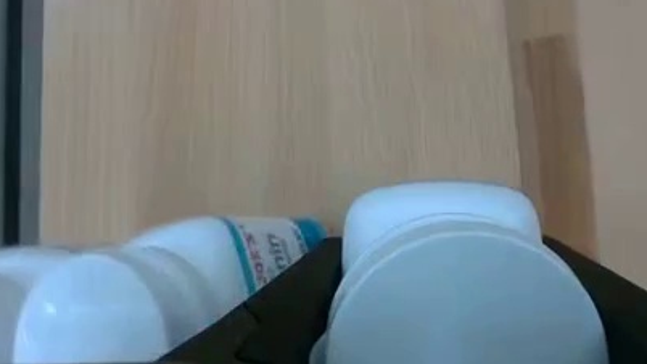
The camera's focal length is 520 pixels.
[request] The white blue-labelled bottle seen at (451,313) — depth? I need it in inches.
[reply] 2.7
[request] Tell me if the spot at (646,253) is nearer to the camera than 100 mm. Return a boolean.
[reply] false
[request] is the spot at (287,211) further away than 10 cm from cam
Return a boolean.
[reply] true
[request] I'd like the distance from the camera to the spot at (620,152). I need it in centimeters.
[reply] 26.6
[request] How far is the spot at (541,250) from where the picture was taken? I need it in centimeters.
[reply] 6.8
